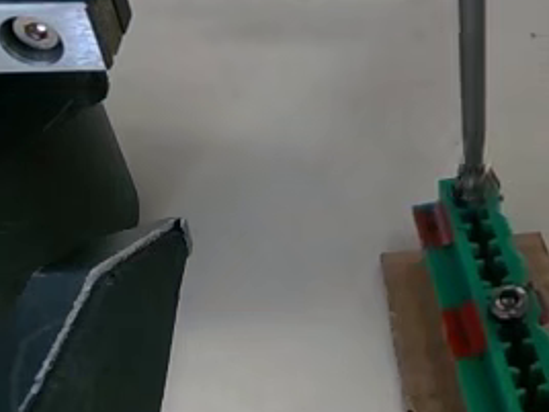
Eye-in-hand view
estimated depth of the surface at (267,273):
0.13 meters.
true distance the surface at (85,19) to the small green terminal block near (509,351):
0.07 meters.
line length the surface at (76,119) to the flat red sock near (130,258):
No flat red sock in view.
